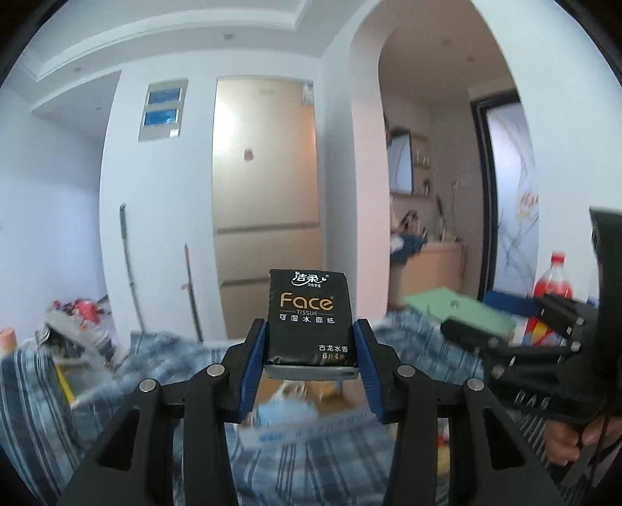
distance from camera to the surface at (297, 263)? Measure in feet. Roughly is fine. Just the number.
4

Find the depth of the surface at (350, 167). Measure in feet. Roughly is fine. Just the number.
4

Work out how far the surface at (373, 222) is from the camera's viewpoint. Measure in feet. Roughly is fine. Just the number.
5

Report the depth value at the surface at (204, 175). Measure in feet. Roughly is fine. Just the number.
5

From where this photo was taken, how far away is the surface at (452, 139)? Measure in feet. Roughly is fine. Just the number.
6

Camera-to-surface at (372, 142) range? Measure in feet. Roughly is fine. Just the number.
4

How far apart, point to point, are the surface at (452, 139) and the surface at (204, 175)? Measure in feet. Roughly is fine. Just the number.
7

